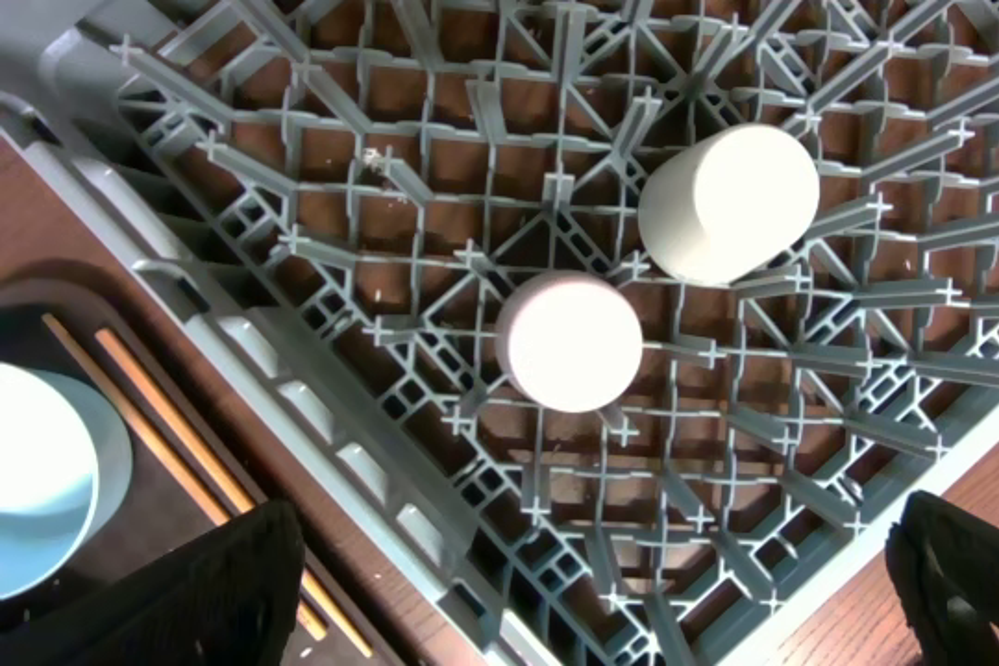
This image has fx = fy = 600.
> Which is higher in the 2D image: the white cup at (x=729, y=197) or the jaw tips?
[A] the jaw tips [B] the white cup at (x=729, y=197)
B
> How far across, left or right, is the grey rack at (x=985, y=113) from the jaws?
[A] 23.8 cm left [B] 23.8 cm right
B
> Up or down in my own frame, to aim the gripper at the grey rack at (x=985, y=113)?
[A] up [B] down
A
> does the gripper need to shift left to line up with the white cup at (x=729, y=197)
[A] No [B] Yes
A
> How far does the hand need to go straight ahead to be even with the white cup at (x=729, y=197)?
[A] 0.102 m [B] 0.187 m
B
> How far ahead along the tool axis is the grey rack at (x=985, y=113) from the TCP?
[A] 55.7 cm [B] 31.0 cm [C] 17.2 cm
B
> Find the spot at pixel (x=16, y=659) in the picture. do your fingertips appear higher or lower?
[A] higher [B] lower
A
